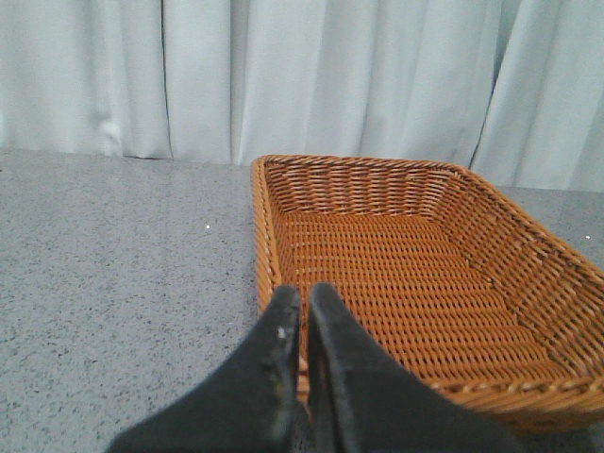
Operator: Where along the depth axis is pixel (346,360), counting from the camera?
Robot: 75 mm
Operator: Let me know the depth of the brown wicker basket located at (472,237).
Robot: 447 mm
